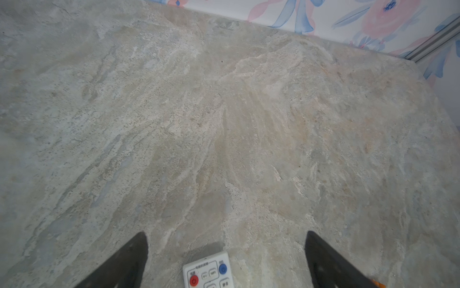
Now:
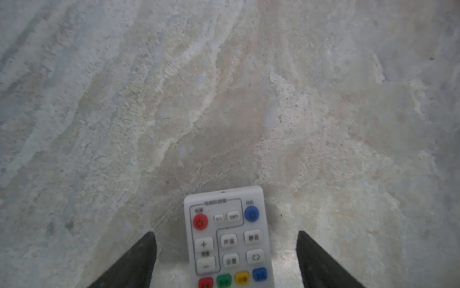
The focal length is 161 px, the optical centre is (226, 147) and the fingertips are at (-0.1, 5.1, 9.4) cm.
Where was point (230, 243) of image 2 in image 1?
out of view
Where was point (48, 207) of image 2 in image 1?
out of view
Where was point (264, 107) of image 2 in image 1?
[223, 202]
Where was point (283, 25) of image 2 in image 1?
[229, 157]
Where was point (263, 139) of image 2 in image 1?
[225, 220]
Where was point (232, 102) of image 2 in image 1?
[206, 201]
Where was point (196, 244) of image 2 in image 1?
out of view
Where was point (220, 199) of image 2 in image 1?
[204, 263]
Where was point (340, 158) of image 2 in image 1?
[267, 225]
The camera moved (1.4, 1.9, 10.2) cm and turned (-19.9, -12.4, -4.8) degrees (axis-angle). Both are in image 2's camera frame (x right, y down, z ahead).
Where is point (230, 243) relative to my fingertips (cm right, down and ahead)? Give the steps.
In image 1: out of view, so can't triangulate
Depth: about 9.3 cm
Right of the camera: about 0.2 cm
Down from the camera: about 5.2 cm
From the fingertips = (right, down, depth) - fingertips = (0.2, 5.2, 9.3) - (-0.1, 5.1, 9.4) = (0.3, 0.1, -0.1) cm
Between the fingers? yes
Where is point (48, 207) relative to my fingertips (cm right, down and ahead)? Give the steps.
In image 1: out of view, so can't triangulate
Depth: about 10.5 cm
Right of the camera: about -11.6 cm
Down from the camera: about 3.6 cm
From the fingertips = (right, down, depth) - fingertips = (-11.6, 3.6, 10.5) - (-0.1, 5.1, 9.4) = (-11.5, -1.5, 1.1) cm
Between the fingers? no
